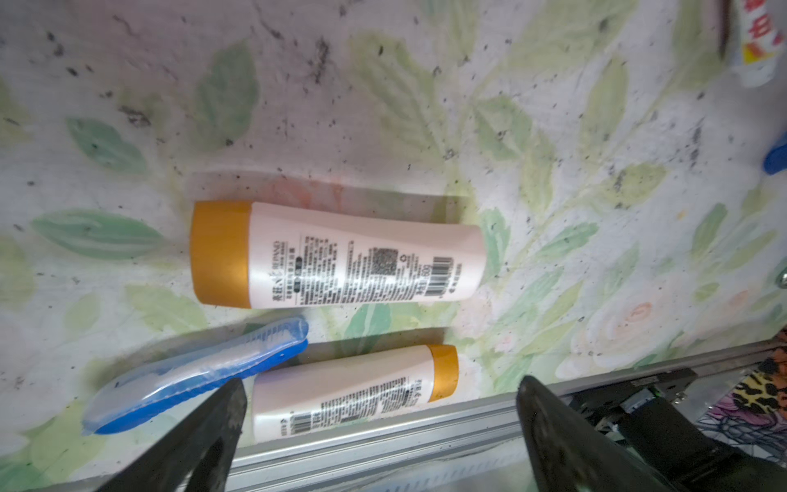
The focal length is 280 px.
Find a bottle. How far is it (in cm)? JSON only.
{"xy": [271, 255], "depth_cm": 9.8}
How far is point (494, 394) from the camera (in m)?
0.24
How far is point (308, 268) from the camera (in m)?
0.10
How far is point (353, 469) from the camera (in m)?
0.23
